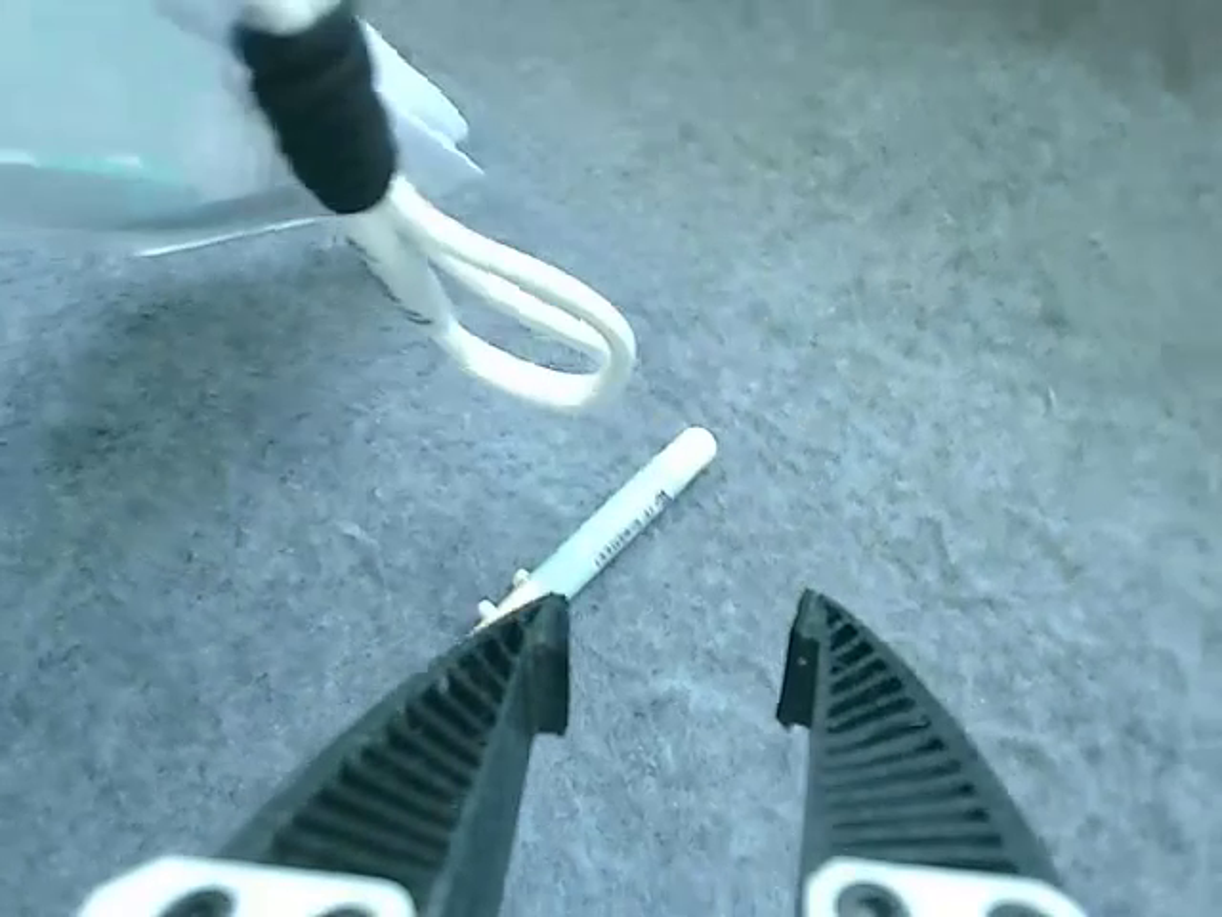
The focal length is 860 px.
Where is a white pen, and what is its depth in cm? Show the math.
Position in the image: (602, 537)
Endpoints: (584, 521), (613, 556)
Size in pixels = sqrt((613 - 584)^2 + (556 - 521)^2) = 45 px
Real size ≈ 1.2 cm
Distance = focal length * real size / size in pixels = 860 * 1.2 / 45 = 22.9 cm
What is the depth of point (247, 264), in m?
0.311
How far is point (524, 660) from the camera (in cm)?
11.7
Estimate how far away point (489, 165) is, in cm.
31.4
